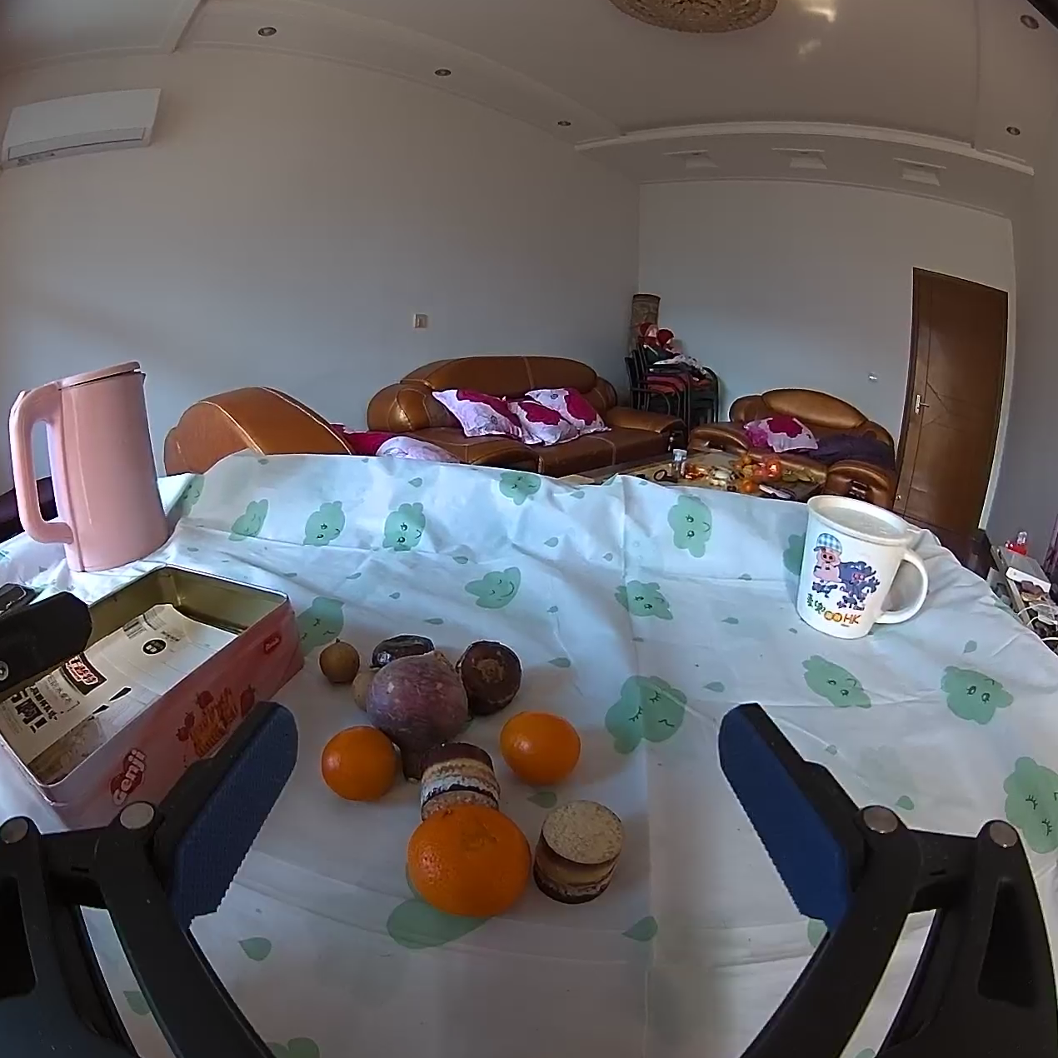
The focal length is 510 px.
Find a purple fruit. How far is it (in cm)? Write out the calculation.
Location: (422, 704)
Edges: (382, 730), (458, 674)
Apparent size = sqrt((458 - 382)^2 + (730 - 674)^2) = 94 px
Real size: about 4.7 cm
Depth = focal length * real size / apparent size = 510 * 4.7 / 94 = 25.5 cm
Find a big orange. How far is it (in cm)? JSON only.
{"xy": [468, 857], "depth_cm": 16.0}
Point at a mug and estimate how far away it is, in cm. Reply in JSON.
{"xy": [851, 577], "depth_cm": 33.0}
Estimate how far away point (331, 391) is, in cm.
262.1
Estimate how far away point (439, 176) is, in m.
2.567
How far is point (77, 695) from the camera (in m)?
0.246
